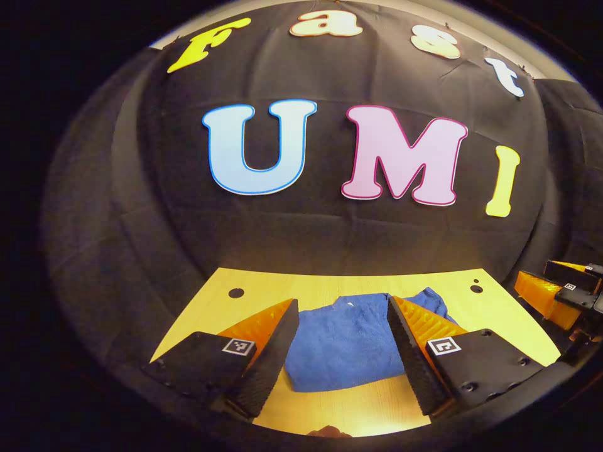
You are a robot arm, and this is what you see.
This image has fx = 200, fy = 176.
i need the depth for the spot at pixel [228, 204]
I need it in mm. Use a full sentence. The range from the camera to the spot at pixel [228, 204] is 615 mm.
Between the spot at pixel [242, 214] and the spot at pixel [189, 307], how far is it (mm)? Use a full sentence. The spot at pixel [189, 307] and the spot at pixel [242, 214] sit about 401 mm from each other.
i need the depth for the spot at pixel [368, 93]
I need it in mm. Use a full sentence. The estimated depth of the spot at pixel [368, 93] from the camera is 412 mm.
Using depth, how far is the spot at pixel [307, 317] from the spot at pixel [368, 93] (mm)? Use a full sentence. Between the spot at pixel [307, 317] and the spot at pixel [368, 93], the distance is 716 mm.
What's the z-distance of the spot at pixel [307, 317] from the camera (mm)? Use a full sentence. Looking through the camera, the spot at pixel [307, 317] is about 492 mm away.
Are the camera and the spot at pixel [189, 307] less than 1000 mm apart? yes
